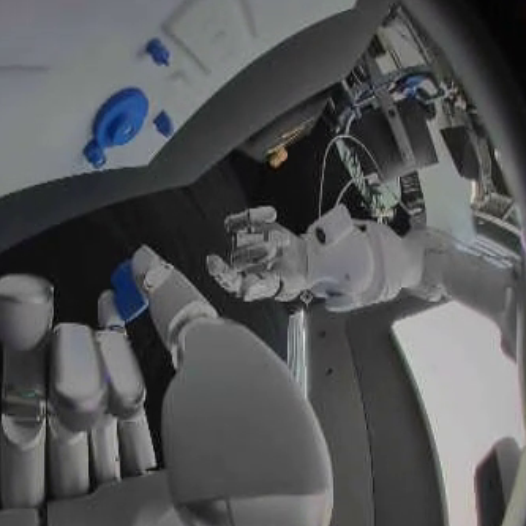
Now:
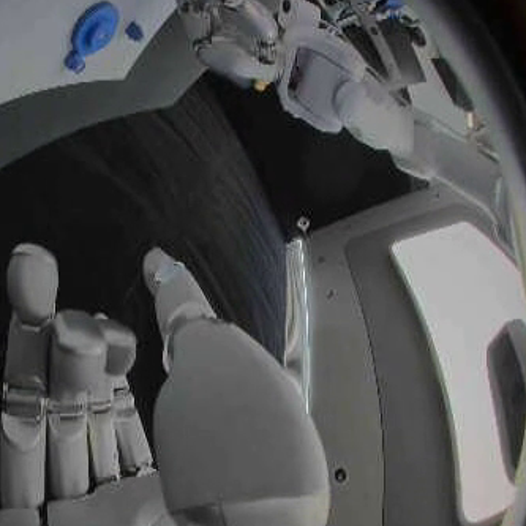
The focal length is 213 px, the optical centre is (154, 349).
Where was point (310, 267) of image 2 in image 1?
[310, 342]
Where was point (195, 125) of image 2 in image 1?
[209, 195]
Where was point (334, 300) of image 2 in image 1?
[332, 378]
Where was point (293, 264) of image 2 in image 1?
[293, 337]
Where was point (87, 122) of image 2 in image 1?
[104, 201]
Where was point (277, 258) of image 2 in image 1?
[278, 331]
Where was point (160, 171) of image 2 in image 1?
[172, 241]
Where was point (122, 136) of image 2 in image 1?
[138, 201]
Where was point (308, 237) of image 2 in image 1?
[310, 312]
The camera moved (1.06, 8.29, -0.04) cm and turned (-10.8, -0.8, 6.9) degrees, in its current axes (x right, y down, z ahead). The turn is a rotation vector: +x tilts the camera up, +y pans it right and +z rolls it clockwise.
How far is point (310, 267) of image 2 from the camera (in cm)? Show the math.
Same point in image 1: (310, 342)
Lens distortion: too large to triangulate
Depth by eye: about 203.0 cm
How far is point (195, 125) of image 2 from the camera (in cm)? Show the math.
Same point in image 1: (209, 195)
Lens distortion: too large to triangulate
Depth by eye: about 125.0 cm
